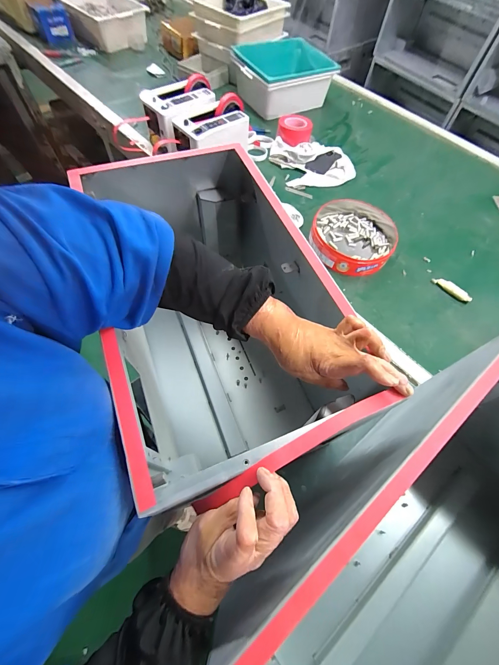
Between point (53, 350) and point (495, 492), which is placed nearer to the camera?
point (53, 350)

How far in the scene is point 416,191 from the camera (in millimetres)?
1031

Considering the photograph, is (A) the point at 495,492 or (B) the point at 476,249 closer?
(A) the point at 495,492

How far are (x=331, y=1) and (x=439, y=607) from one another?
2.49m

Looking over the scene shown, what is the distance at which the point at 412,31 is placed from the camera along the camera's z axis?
1479 mm

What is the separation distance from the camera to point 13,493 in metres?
0.19

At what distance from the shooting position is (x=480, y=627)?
415 millimetres

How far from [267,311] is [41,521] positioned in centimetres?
27.4

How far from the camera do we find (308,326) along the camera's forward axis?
35.2 cm

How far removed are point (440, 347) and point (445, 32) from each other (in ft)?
5.48

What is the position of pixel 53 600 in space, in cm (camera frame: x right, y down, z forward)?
(-15.1, 20.8, 21.0)

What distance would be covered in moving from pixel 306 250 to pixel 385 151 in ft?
3.32

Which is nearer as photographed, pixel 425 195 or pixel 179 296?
pixel 179 296

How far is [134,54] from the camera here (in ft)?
4.59

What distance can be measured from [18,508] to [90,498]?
6.1cm

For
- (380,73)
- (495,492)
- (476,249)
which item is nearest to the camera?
(495,492)

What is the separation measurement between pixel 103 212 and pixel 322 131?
1.21 metres

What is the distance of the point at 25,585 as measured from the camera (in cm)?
19.1

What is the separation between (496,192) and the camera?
102.7cm

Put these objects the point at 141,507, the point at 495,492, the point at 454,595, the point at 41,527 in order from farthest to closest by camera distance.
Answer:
the point at 495,492 → the point at 454,595 → the point at 141,507 → the point at 41,527

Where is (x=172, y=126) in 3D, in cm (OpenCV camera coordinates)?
(-23.4, -62.9, 91.8)

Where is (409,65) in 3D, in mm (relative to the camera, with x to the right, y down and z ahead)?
(787, -1299, 1449)

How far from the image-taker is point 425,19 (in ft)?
4.63
